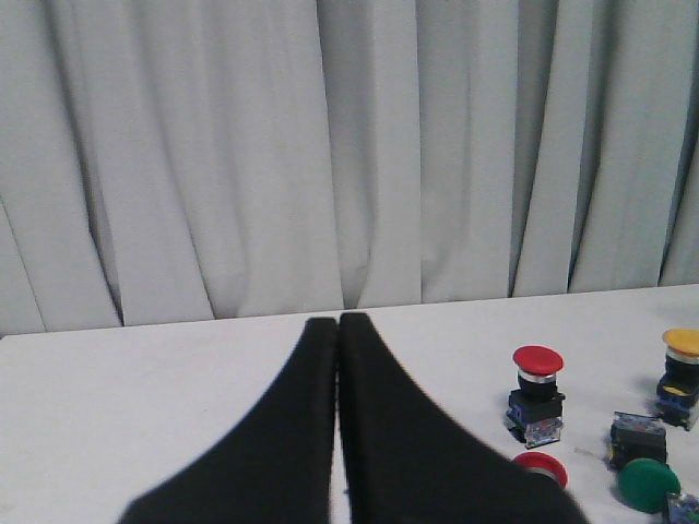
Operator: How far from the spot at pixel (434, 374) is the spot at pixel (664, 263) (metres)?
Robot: 0.385 metres.
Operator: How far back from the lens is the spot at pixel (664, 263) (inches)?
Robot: 28.9 inches.
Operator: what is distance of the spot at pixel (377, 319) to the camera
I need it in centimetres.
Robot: 70.2 centimetres.
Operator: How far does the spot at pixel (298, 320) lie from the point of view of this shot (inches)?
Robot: 27.5 inches.
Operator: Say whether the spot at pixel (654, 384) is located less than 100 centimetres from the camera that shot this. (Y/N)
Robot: Y.
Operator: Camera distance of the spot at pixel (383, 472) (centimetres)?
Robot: 6.4 centimetres.
